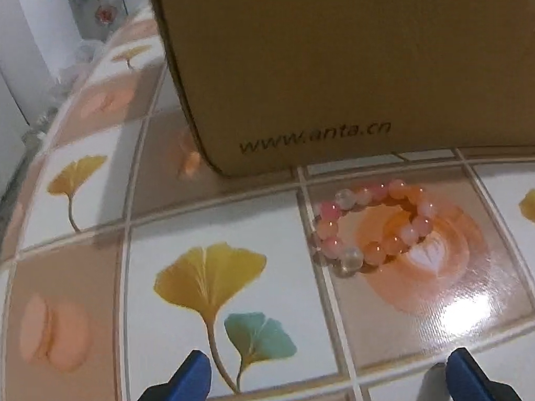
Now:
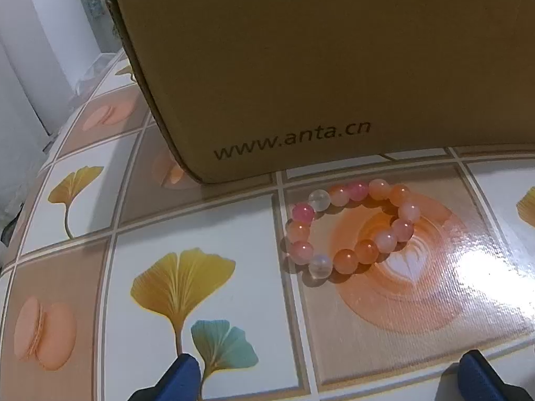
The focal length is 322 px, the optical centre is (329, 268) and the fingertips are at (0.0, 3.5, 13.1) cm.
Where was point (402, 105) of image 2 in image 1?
[424, 110]
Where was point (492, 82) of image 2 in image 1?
[506, 92]
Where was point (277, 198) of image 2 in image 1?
[302, 194]
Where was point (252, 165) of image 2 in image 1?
[274, 160]
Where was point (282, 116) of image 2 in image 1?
[310, 113]
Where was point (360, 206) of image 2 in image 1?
[381, 204]
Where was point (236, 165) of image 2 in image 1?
[259, 159]
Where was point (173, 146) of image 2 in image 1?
[197, 137]
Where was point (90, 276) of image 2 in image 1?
[104, 271]
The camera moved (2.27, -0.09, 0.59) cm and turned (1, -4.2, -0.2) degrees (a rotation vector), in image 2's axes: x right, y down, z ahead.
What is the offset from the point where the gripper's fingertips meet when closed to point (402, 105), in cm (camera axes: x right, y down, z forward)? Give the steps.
Match in image 1: (424, 110)
Lens distortion: too large to triangulate
Depth ≈ 13.5 cm
Right of the camera ≈ 3.4 cm
Down from the camera ≈ -7.7 cm
Offset = (right, down, depth) − fingertips = (3.4, -7.7, 13.5) − (0.0, 3.5, 13.1) = (3.4, -11.2, 0.4) cm
Between the fingers? no
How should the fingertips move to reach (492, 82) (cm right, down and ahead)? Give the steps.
Match in image 1: (506, 92)
Lens distortion: too large to triangulate
Depth ≈ 12.4 cm
Right of the camera ≈ 8.0 cm
Down from the camera ≈ -9.2 cm
Offset = (right, down, depth) − fingertips = (8.0, -9.2, 12.4) − (0.0, 3.5, 13.1) = (8.0, -12.7, -0.7) cm
Between the fingers? no
